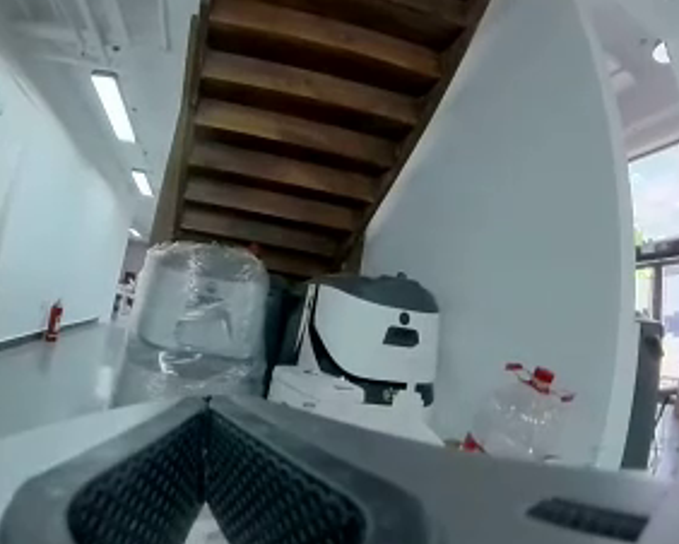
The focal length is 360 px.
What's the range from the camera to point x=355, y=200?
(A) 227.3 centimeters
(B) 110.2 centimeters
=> A
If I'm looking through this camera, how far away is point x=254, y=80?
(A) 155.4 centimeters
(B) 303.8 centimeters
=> A
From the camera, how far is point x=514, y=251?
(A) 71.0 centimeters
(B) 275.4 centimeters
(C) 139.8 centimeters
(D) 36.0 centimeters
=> C
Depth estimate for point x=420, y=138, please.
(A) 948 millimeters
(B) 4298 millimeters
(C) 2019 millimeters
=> C
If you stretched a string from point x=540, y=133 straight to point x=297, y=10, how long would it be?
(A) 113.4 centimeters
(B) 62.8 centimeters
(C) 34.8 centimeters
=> A
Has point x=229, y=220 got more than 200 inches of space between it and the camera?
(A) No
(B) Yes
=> A
